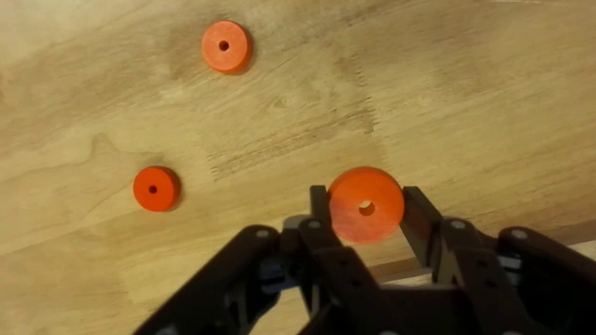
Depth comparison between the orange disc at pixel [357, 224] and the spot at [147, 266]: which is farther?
spot at [147, 266]

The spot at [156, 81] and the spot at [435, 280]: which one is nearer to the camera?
spot at [435, 280]

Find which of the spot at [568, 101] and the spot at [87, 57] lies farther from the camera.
spot at [87, 57]

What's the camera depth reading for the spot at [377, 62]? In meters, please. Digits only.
0.247

